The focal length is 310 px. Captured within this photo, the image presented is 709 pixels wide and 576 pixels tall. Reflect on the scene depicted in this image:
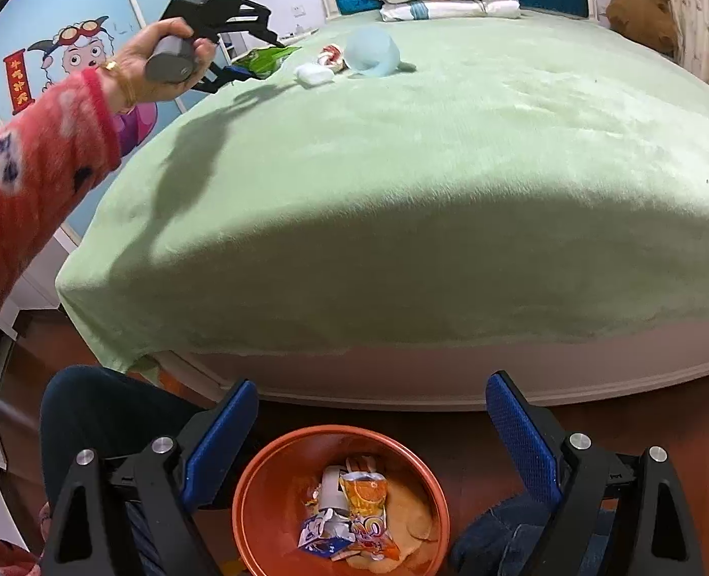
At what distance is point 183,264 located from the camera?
0.213 m

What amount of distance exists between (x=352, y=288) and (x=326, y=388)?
292mm

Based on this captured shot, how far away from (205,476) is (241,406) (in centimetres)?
3.0

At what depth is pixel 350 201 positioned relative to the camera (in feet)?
0.528

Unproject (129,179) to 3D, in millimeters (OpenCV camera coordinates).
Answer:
(-315, -152, 333)

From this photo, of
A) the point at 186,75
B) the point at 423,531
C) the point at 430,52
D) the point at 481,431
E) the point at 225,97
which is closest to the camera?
the point at 186,75

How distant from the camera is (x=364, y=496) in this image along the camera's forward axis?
0.334 metres

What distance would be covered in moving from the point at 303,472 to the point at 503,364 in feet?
1.033

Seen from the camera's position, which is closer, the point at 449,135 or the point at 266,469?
the point at 449,135

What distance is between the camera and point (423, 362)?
0.323 m

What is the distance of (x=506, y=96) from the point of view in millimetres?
196

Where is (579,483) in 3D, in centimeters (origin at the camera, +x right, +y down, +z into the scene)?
(5.1, 4.5, 4.7)

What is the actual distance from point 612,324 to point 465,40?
0.548 metres

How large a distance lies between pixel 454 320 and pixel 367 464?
0.287 m

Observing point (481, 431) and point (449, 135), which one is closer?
point (449, 135)

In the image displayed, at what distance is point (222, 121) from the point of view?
31.5 cm

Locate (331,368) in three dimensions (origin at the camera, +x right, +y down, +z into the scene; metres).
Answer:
(-0.028, 0.099, 0.377)

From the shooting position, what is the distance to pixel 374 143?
184 millimetres

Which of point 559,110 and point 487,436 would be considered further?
point 487,436

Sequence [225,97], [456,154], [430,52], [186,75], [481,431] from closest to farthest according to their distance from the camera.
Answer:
[456,154] → [186,75] → [430,52] → [225,97] → [481,431]

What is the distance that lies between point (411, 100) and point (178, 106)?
1.610 metres

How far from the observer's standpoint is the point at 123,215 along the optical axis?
290 millimetres

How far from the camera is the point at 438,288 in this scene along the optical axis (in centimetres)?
19.6
